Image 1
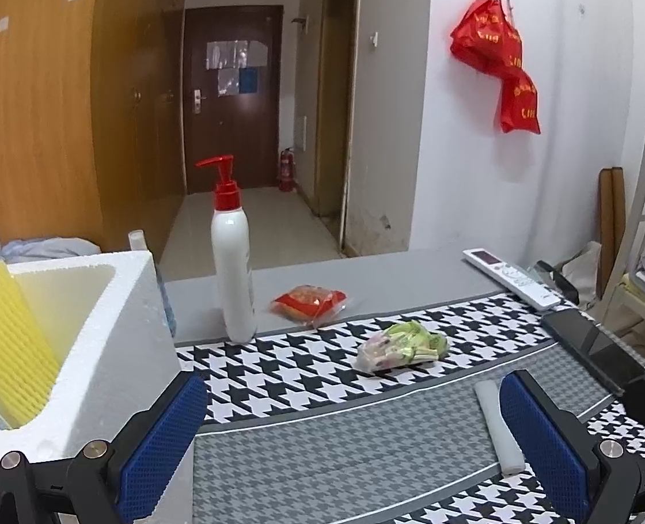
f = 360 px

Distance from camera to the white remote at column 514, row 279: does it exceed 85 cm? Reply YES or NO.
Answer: NO.
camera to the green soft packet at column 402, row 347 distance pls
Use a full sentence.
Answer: The photo places the green soft packet at column 402, row 347 at a depth of 34.0 cm.
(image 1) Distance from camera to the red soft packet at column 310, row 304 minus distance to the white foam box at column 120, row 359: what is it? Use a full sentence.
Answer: The extra depth of the red soft packet at column 310, row 304 over the white foam box at column 120, row 359 is 27.2 cm.
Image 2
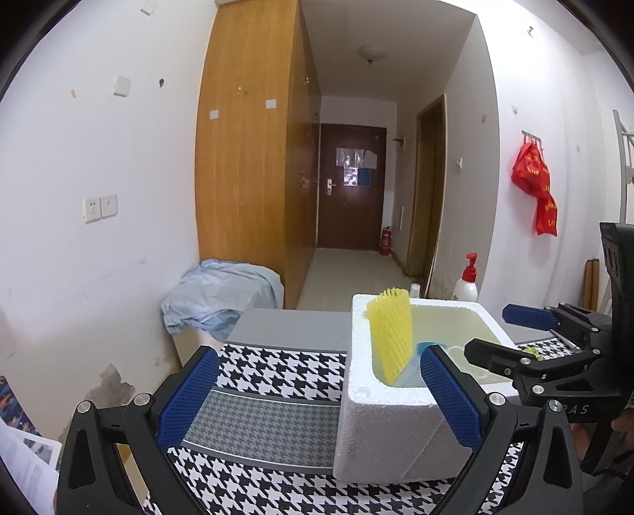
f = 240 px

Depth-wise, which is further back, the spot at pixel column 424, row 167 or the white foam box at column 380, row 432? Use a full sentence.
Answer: In terms of distance to the camera, between the spot at pixel column 424, row 167 and the white foam box at column 380, row 432 the larger belongs to the spot at pixel column 424, row 167.
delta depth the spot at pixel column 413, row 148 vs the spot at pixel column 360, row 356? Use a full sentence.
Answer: The depth gap between the spot at pixel column 360, row 356 and the farther spot at pixel column 413, row 148 is 241.1 cm.
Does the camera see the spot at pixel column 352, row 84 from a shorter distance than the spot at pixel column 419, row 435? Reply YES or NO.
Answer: NO.
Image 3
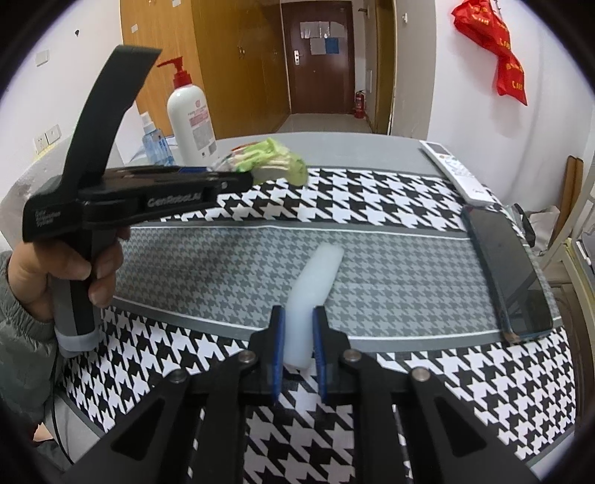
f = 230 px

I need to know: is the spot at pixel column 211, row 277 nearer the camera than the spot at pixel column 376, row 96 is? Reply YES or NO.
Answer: YES.
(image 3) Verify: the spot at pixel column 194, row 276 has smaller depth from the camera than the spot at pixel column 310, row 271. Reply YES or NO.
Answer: NO.
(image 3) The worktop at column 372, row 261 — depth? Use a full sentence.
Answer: The worktop at column 372, row 261 sits 18.5 cm from the camera.
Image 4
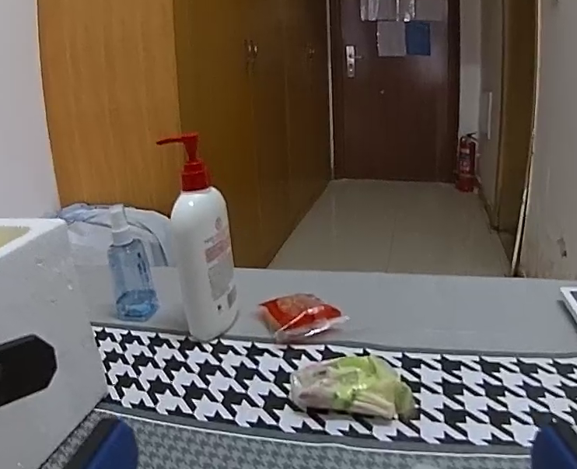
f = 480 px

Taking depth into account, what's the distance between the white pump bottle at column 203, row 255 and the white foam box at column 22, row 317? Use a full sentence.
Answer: The estimated distance from the white foam box at column 22, row 317 to the white pump bottle at column 203, row 255 is 18.1 cm.
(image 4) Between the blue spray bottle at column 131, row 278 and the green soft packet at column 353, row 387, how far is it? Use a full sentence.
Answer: Going straight from the green soft packet at column 353, row 387 to the blue spray bottle at column 131, row 278 covers 28.5 cm.
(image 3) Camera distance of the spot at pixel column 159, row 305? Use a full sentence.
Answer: The range from the camera to the spot at pixel column 159, row 305 is 16.9 cm.
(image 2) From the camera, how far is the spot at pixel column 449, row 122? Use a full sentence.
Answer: The photo places the spot at pixel column 449, row 122 at a depth of 158.4 cm.
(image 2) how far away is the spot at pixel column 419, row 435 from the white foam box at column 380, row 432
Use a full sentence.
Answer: Taking depth into account, the white foam box at column 380, row 432 and the spot at pixel column 419, row 435 are 3.3 cm apart.
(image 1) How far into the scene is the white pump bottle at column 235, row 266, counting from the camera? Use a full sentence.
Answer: The photo places the white pump bottle at column 235, row 266 at a depth of 34.6 cm.
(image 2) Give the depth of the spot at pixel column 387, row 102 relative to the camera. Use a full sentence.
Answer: Looking through the camera, the spot at pixel column 387, row 102 is about 311.4 cm away.
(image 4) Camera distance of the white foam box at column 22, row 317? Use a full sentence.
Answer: The camera is separated from the white foam box at column 22, row 317 by 30.0 cm.
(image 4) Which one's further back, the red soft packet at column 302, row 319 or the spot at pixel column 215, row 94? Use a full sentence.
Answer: Looking at the red soft packet at column 302, row 319 and the spot at pixel column 215, row 94, the one further back is the spot at pixel column 215, row 94.
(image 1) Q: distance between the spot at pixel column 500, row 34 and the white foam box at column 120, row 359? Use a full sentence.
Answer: The real-world distance between the spot at pixel column 500, row 34 and the white foam box at column 120, row 359 is approximately 149.5 cm.
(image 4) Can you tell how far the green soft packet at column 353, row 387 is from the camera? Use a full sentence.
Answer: Along the camera's viewing axis, the green soft packet at column 353, row 387 is 34.1 cm out.
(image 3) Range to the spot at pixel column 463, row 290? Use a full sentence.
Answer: Measured from the camera, the spot at pixel column 463, row 290 is 15.5 cm away.
